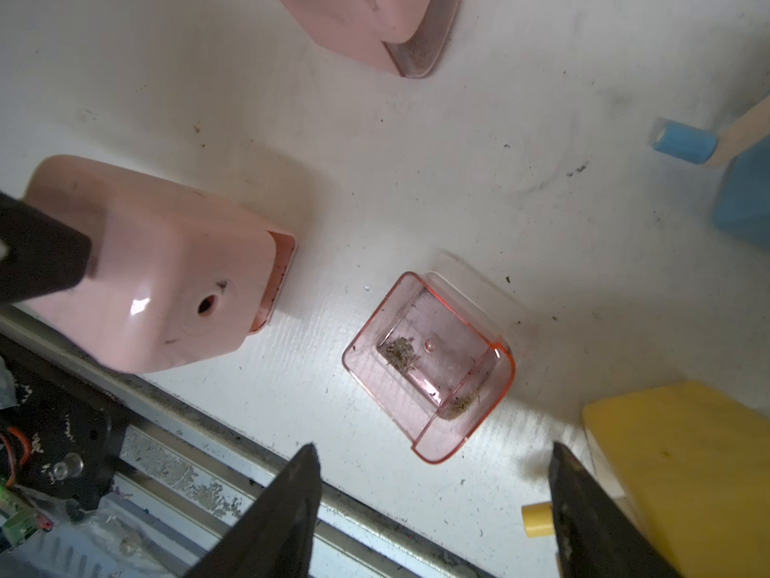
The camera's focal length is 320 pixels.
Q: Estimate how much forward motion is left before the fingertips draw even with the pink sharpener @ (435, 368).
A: roughly 65 mm
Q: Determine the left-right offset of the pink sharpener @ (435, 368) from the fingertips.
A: right: 1 mm
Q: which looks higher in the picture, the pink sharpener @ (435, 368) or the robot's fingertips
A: the pink sharpener @ (435, 368)
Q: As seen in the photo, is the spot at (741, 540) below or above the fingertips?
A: below
